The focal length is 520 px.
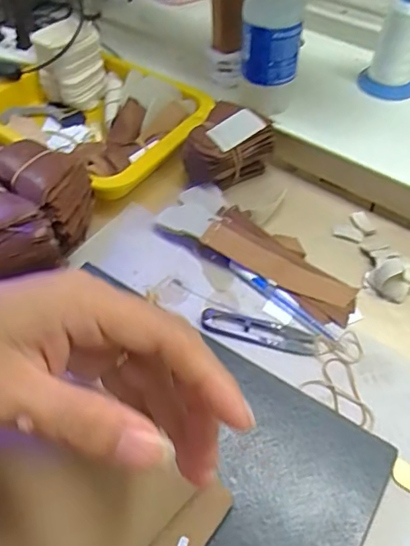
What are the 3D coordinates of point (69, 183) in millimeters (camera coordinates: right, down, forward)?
(-125, -83, 466)

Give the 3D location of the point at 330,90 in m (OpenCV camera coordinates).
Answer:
(0.150, -0.219, 0.611)

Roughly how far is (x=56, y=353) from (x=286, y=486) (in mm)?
240

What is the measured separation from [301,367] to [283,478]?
0.097m

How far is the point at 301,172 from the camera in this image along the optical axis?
1.859 ft

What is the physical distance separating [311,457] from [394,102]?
431 millimetres

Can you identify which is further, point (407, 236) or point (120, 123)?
point (120, 123)

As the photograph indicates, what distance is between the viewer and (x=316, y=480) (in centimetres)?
36.6

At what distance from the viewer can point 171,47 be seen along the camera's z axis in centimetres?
76.8

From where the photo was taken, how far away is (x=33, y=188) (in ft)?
1.501

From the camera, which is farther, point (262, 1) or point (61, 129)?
point (61, 129)

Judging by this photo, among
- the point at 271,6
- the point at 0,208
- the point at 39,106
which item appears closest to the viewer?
the point at 0,208

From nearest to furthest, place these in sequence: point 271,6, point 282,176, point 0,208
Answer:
1. point 0,208
2. point 271,6
3. point 282,176

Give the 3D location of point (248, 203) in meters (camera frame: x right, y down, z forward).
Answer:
(0.045, -0.072, 0.532)

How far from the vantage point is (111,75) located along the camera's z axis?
635mm

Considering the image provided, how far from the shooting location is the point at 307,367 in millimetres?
436

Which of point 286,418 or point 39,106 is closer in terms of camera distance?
point 286,418

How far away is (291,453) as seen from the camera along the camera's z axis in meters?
0.377

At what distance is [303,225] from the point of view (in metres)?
0.528

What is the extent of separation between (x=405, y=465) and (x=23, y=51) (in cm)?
63.9

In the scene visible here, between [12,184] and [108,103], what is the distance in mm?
200

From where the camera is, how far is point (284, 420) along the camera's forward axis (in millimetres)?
393

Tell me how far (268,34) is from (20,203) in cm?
29.8
